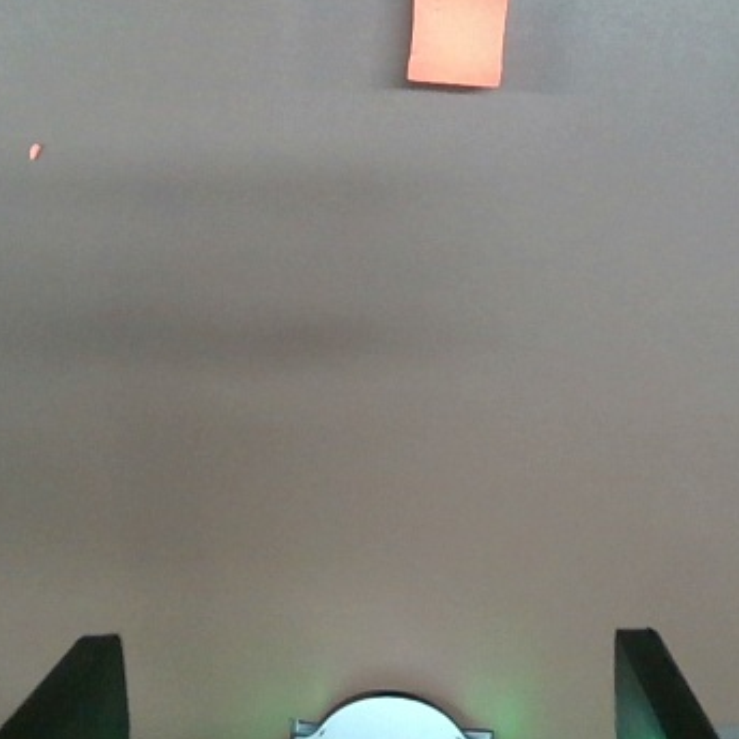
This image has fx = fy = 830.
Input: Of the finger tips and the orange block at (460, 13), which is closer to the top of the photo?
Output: The orange block at (460, 13).
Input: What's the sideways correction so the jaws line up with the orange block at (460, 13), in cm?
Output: Right 3.6 centimeters.
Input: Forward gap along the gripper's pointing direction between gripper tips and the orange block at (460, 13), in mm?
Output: ~385 millimeters.
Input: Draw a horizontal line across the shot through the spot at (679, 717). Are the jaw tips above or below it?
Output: Above.
